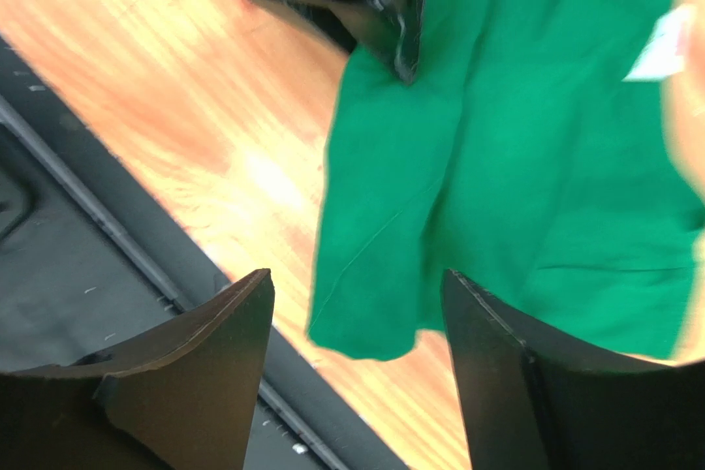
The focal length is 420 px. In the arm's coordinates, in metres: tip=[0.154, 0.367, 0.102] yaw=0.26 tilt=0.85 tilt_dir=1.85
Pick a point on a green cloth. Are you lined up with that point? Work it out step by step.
Green cloth: pixel (504, 180)
Going straight down, the gripper lands at: (361, 259)
Offset right in the image ~ 0.078 m
Offset up in the image ~ 0.043 m
Image right, in the arm's axes = (cos(yaw), sin(yaw)) = (cos(0.26), sin(0.26)) = (0.966, 0.257)
Image up, in the arm's axes = (-sin(yaw), cos(yaw)) = (-0.257, 0.966)
Move = offset right * image right + offset up * image up = 0.078 * (0.966, 0.257) + 0.043 * (-0.257, 0.966) = (0.064, 0.062) m
New position = tip + move = (0.154, 0.367) + (0.064, 0.062) = (0.218, 0.429) m
Length of the move = sqrt(0.064**2 + 0.062**2) = 0.089 m
Lined up (within 0.02 m)? 0.089 >= 0.02, so no
